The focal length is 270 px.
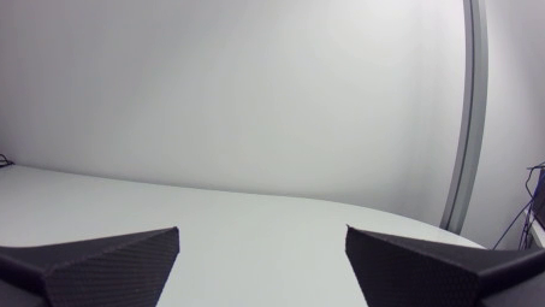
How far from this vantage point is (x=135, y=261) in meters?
0.072

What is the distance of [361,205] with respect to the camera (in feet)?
2.746

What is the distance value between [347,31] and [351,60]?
0.091m

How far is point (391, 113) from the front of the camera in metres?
0.791

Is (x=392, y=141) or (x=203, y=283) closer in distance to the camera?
(x=203, y=283)

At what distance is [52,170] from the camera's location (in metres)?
0.755

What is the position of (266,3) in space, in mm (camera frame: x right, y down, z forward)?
(-15, -440, 716)

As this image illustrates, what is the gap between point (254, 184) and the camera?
80.8 cm

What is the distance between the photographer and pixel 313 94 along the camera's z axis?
771 mm

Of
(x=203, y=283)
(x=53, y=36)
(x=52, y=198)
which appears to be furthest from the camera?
(x=53, y=36)

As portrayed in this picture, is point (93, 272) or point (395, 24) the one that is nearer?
point (93, 272)

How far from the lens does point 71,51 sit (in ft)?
2.272

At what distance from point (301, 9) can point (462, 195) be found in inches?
26.87

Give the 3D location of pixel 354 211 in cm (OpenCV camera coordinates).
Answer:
(22.5, 15.7, 71.7)

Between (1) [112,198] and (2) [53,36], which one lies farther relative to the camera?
(2) [53,36]

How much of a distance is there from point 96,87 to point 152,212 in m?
0.476

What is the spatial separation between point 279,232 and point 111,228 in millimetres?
346

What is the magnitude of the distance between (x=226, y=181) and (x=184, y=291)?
0.490 m

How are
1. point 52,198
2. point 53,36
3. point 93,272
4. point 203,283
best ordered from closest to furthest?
point 93,272 → point 203,283 → point 52,198 → point 53,36

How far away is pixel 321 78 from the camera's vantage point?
0.764 meters

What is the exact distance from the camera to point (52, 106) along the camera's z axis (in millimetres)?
721

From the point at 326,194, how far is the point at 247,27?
1.809 feet

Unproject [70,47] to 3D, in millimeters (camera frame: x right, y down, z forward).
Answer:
(-678, -368, 690)
